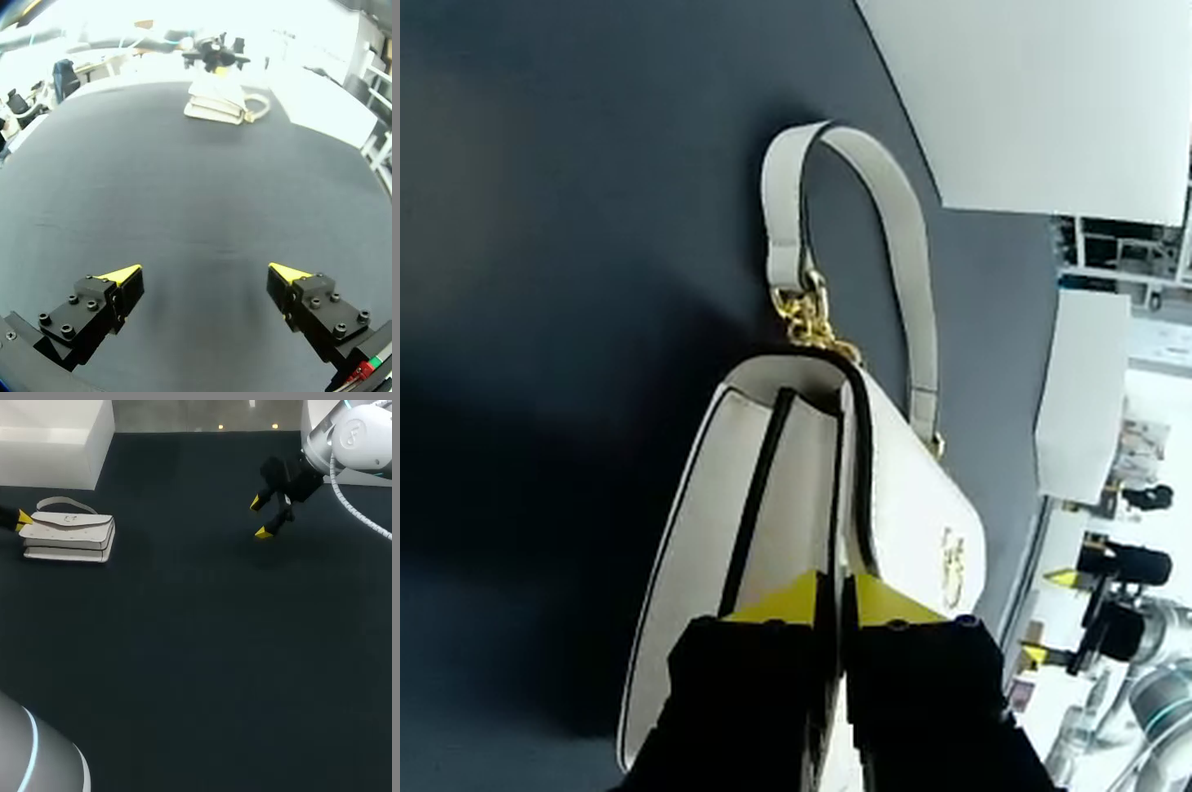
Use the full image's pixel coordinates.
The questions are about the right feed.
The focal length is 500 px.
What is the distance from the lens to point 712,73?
128 millimetres

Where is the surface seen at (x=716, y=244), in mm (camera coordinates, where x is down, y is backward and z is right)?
(-47, -146, -25)

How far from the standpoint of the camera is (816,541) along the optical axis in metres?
0.115

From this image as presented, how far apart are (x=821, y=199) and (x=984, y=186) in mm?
117

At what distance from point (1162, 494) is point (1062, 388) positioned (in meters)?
4.080

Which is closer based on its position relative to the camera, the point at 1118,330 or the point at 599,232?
the point at 599,232

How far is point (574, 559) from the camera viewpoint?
4.71 inches

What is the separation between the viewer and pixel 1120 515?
4102 mm

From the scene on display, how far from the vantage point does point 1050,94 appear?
168mm

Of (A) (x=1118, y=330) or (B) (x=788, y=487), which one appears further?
(A) (x=1118, y=330)

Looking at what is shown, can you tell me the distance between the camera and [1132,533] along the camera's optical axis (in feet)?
13.053

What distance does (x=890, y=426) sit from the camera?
127mm

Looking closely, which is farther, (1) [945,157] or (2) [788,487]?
(1) [945,157]

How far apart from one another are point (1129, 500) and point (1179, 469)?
94.8cm

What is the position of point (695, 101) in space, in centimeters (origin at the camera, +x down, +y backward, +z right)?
(-8.7, -12.6, -3.1)

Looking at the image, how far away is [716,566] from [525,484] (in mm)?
55

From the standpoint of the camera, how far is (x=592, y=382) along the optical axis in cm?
12.0
